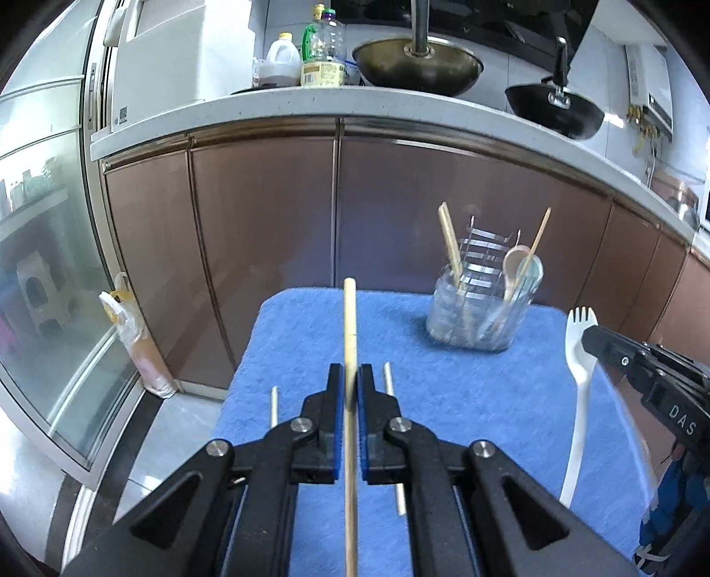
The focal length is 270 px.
Of the spot at pixel column 216, row 367 and the spot at pixel column 498, row 166, the more remote from the camera is the spot at pixel column 216, row 367.
The spot at pixel column 448, row 400 sits thirty centimetres from the camera.
Along the camera's viewing axis, the spot at pixel column 205, row 232 is forty-four centimetres out.
Along the camera's viewing axis, the spot at pixel column 192, row 423 is sixty-eight centimetres out.
In camera coordinates, the spot at pixel column 306, row 495 has a depth of twenty centimetres.
The z-distance from the camera to the spot at pixel column 280, row 237 is forty-four centimetres.
As the crow flies, the spot at pixel column 306, row 495 to the spot at pixel column 205, row 232 is forty-five centimetres.
